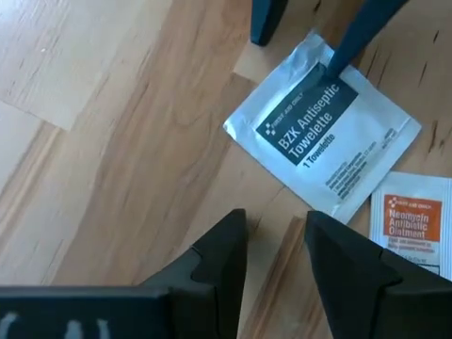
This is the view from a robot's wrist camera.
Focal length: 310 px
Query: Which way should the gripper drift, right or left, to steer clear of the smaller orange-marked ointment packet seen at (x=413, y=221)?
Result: left
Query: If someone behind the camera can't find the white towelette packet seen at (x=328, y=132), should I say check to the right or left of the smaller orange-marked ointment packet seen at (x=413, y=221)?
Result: left
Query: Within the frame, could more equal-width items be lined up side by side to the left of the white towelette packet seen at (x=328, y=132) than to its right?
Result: yes
